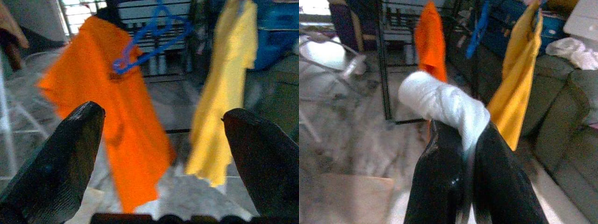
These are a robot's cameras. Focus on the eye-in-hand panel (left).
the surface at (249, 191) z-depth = 8.0 cm
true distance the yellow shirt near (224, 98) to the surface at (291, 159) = 44.1 cm
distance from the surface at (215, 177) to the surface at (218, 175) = 1.1 cm
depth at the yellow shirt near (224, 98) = 47.5 cm
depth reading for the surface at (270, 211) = 6.8 cm
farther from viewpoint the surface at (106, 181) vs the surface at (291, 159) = The surface at (106, 181)
